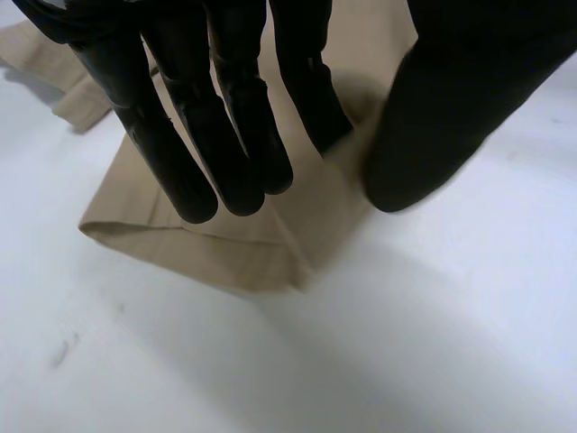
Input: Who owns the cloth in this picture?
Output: I can't tell from the photo who owns it.
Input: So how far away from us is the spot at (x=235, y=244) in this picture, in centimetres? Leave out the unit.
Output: 22.5
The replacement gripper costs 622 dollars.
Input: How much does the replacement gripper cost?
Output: 622 dollars
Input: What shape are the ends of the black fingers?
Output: The ends of the black fingers are rounded.
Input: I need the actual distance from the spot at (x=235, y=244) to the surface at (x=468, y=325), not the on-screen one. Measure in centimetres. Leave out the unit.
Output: 13.8
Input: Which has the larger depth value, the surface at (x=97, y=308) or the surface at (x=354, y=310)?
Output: surface at (x=97, y=308)
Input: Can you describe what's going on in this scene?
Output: A black robotic hand with several fingers is reaching over a piece of tan fabric. The fabric lies on a white surface that has a few faint marks, and part of the view is blurry.
